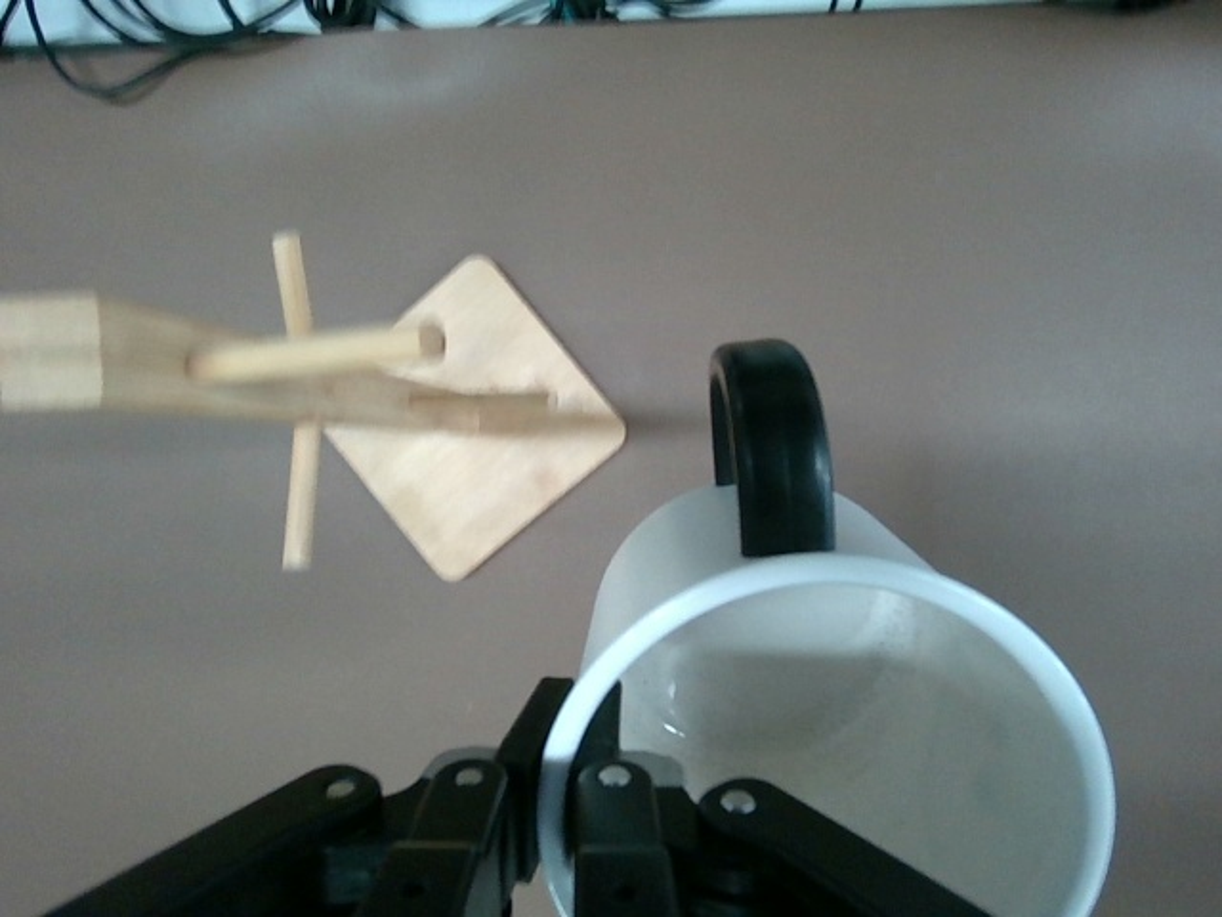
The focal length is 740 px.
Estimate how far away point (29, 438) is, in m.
0.532
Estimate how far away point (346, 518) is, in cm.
51.2
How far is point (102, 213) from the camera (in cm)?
52.2
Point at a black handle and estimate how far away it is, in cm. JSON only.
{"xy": [770, 434], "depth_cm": 11.3}
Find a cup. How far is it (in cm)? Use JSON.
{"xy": [783, 644], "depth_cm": 18.8}
